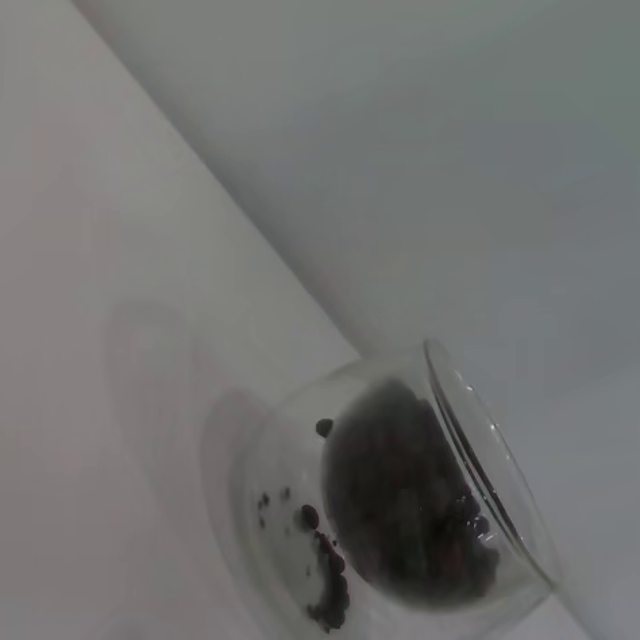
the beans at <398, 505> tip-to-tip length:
6.5cm
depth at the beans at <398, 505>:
22.5cm
